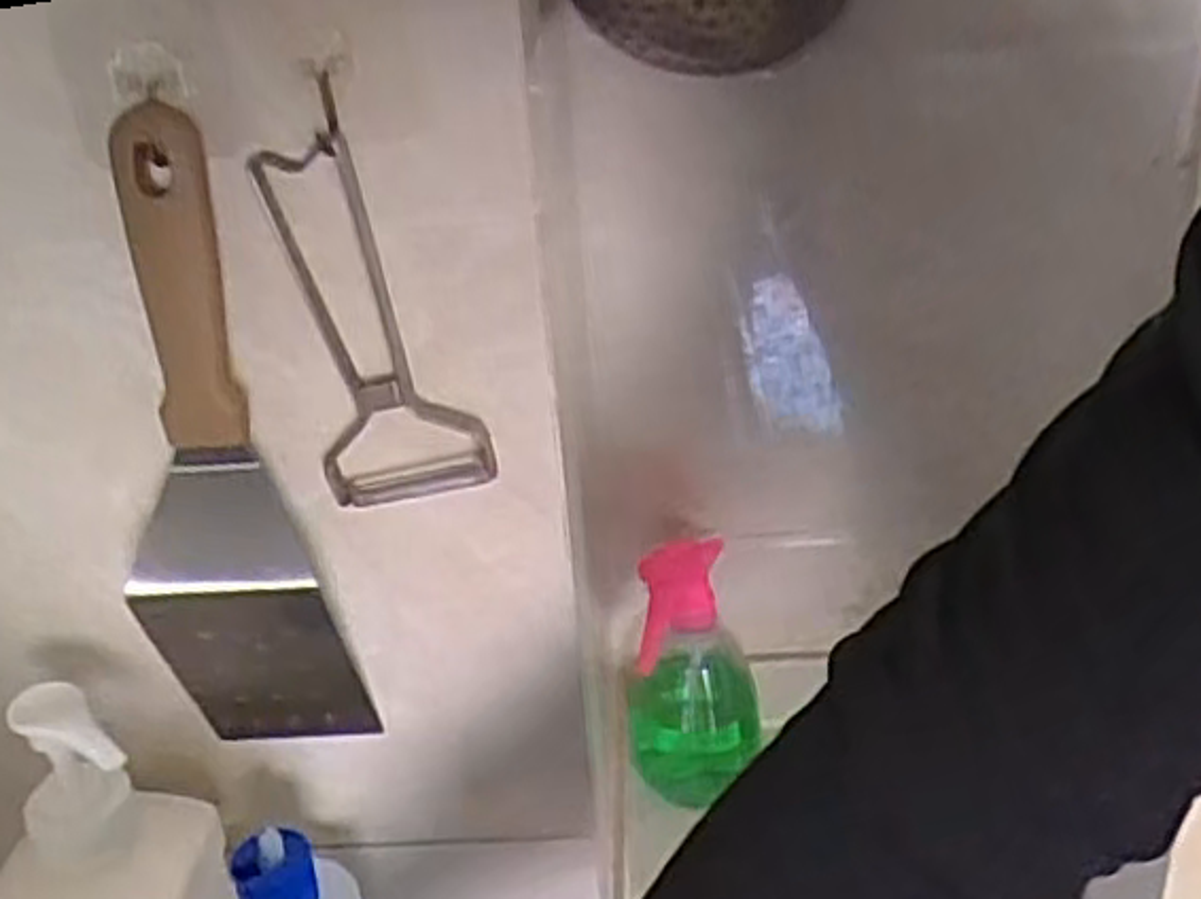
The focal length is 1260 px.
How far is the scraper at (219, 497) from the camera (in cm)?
47.9
